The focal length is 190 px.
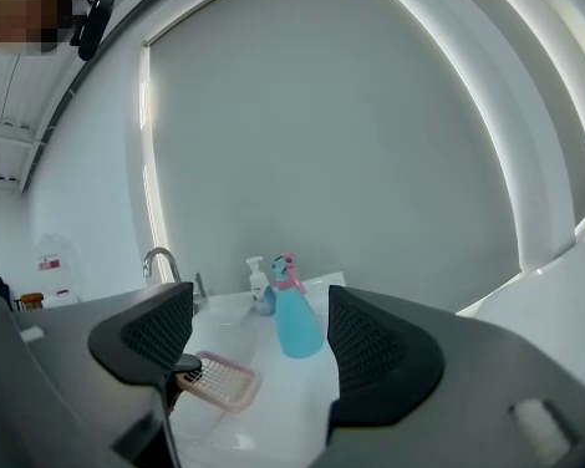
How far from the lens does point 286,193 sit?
683 mm

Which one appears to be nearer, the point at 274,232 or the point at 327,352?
the point at 327,352

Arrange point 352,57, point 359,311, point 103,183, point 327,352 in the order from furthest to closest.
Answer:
point 103,183
point 352,57
point 327,352
point 359,311

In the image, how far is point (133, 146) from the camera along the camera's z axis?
67.2 cm

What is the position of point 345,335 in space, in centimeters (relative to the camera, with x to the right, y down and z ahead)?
(2.5, 4.7, 8.4)

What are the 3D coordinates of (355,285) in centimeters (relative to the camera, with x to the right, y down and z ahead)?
(22.6, 18.8, 68.2)

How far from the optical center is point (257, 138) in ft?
2.205

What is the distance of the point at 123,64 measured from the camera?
1.898 feet

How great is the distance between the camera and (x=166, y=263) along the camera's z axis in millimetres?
790

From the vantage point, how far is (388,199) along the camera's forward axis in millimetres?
625

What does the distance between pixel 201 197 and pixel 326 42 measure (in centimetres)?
89.8

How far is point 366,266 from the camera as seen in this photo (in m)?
0.669

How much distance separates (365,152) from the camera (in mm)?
618

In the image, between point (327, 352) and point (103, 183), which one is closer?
point (327, 352)

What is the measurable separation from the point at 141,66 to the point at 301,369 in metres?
1.696

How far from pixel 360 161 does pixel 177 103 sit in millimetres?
943

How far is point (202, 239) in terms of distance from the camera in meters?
0.769

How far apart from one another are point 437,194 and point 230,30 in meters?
1.264

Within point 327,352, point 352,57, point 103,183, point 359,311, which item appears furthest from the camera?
point 103,183

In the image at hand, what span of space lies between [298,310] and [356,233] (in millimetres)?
409

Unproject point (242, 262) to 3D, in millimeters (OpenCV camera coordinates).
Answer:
(-200, 117, 748)

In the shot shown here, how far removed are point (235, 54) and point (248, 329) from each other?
1141mm

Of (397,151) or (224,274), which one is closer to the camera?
(397,151)
